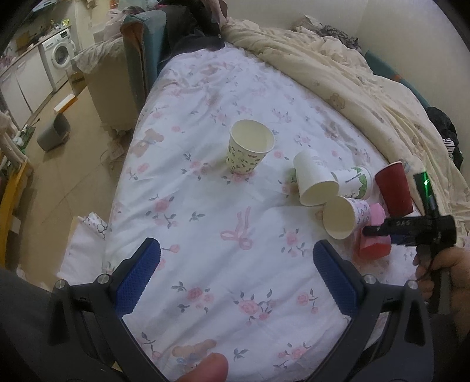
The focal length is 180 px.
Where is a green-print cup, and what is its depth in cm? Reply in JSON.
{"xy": [252, 140], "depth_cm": 25.8}
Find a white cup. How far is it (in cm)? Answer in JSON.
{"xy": [317, 183], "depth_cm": 24.4}
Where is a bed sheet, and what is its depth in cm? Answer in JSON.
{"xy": [237, 287], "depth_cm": 20.6}
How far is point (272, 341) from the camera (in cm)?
16.6
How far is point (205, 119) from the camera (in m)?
0.342
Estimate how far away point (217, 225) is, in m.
0.246
